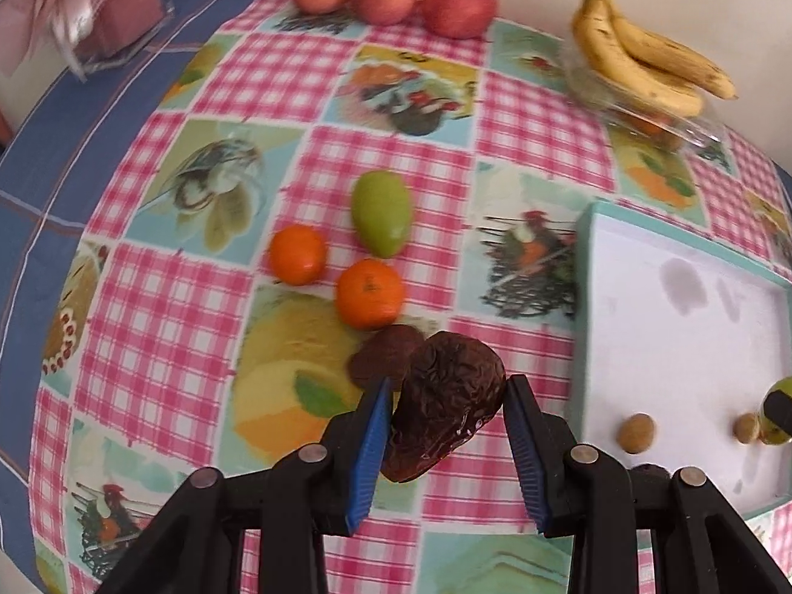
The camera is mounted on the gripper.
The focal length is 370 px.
- narrower than 0.023 m, the orange at (368, 289)? Answer yes or no.
= no
- I'd like to know the width of the wrinkled brown fruit at (452, 393). I need it in m. Leave out the unit.
= 0.027
- What's the distance from my viewpoint to the tray at (687, 330) in m? Leave out the unit.
= 0.252
- what depth is the orange at (368, 289) at
I need it in m. Leave out the unit.
= 0.188
- Based on this photo, what's the distance between the wrinkled brown fruit at (452, 393) and the tray at (687, 330) in m? Leave out the unit.
= 0.242
